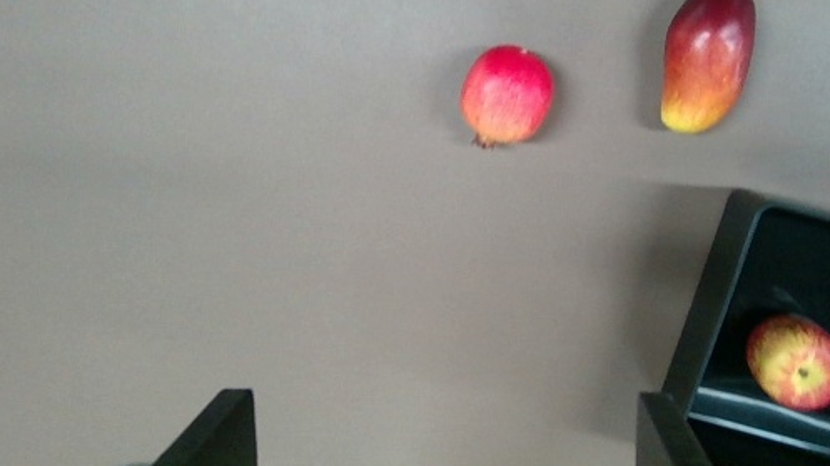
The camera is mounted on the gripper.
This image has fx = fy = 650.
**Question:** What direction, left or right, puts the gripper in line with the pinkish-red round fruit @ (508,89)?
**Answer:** right

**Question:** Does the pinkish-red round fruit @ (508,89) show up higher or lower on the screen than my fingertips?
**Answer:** higher

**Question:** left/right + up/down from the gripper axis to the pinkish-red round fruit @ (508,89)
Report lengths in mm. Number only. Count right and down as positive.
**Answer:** (27, -103)

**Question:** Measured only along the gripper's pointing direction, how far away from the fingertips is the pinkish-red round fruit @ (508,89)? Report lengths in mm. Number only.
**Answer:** 349

